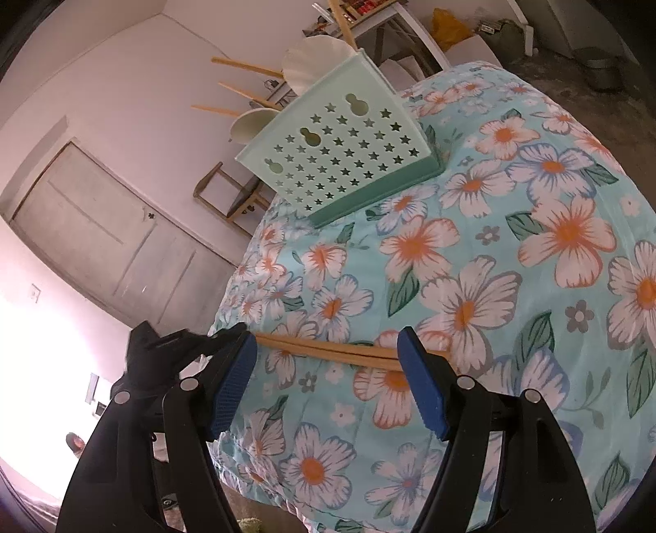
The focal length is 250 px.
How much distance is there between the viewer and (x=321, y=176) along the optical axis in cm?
26.4

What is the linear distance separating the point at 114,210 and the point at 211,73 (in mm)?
1579

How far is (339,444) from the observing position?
0.136 meters

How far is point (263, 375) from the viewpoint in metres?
0.230

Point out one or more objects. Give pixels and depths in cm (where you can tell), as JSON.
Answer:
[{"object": "wooden stool", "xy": [229, 197], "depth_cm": 175.5}, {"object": "pale door", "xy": [103, 238]}, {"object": "floral cloth", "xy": [512, 287], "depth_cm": 11.6}]

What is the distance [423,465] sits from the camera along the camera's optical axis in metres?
0.095

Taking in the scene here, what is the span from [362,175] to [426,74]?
1485 millimetres

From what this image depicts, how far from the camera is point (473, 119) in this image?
20.1 cm

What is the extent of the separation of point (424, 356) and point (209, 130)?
2.229 metres

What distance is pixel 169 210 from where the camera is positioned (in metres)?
1.522

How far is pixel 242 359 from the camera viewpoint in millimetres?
96

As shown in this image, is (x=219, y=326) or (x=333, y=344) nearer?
(x=333, y=344)

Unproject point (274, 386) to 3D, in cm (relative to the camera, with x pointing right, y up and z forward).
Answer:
(-4.6, -10.5, 21.1)

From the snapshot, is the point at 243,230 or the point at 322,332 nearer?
the point at 322,332

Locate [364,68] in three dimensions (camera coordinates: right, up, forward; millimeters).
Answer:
(32, 165, 154)

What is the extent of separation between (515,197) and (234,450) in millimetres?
329

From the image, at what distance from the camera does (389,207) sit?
237 mm

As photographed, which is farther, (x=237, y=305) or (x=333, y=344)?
(x=237, y=305)
